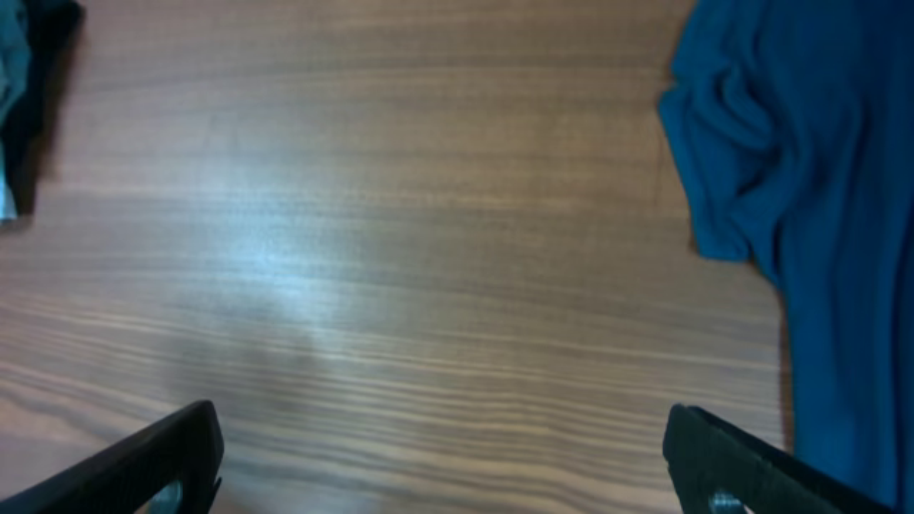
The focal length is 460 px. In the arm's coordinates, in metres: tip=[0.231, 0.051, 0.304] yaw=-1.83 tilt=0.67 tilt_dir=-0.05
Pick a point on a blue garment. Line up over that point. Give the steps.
Blue garment: pixel (789, 104)
Where the gripper would land: (512, 377)
Offset right in the picture: about 0.229 m
Offset up in the picture: about 0.219 m
Picture right, in the arm's axes = (cos(yaw), sin(yaw)) = (cos(-1.83), sin(-1.83)) = (-0.256, -0.967)
Picture up, in the arm's axes = (-sin(yaw), cos(yaw)) = (0.967, -0.256)
Move = offset right * picture right + offset up * picture up = 0.229 * (-0.256, -0.967) + 0.219 * (0.967, -0.256) = (0.153, -0.278) m
Target = tip + move = (0.231, 0.051) + (0.153, -0.278) = (0.384, -0.227) m
Distance to move = sqrt(0.153^2 + (-0.278)^2) = 0.317 m
Lined up to begin with (within 0.02 m)? 0.317 >= 0.02, so no
